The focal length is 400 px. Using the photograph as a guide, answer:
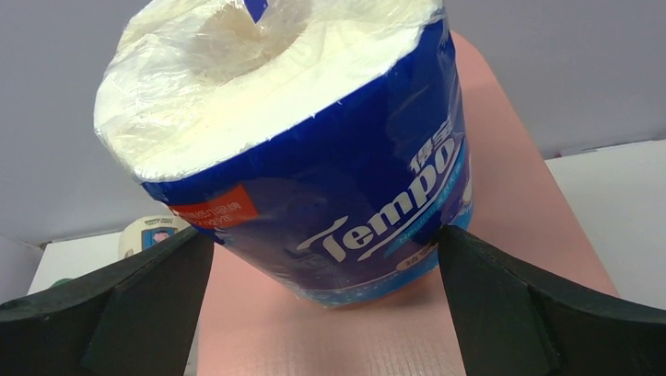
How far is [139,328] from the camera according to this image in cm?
9.2

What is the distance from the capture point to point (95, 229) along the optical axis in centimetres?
77.0

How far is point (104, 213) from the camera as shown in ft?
2.350

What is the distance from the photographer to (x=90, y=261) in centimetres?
74.6

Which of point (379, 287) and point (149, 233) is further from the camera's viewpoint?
point (149, 233)

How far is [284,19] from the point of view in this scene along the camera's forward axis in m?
0.113

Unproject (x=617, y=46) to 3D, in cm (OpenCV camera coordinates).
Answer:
(29.4, -14.6, 40.6)

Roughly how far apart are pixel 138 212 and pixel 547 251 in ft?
2.300

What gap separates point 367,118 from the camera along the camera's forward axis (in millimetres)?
84

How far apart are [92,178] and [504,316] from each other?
670 millimetres

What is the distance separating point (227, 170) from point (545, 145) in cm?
56.6

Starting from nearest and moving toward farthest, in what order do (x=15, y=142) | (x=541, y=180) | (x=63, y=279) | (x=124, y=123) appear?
(x=124, y=123)
(x=541, y=180)
(x=15, y=142)
(x=63, y=279)

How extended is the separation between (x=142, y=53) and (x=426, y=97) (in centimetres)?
8.3

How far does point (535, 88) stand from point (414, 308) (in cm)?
38.9

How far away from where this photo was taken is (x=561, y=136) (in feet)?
1.746

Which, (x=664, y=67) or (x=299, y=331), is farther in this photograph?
(x=664, y=67)

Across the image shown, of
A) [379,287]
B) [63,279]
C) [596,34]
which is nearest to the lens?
[379,287]

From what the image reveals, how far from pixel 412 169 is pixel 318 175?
0.028 metres

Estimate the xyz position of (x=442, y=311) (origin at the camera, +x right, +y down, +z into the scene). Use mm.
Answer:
(45, 50, 164)

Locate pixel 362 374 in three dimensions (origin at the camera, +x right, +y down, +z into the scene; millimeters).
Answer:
(12, 75, 161)

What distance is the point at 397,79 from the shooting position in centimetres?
8.2

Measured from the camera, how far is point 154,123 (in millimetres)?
98

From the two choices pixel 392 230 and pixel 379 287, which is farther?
pixel 379 287
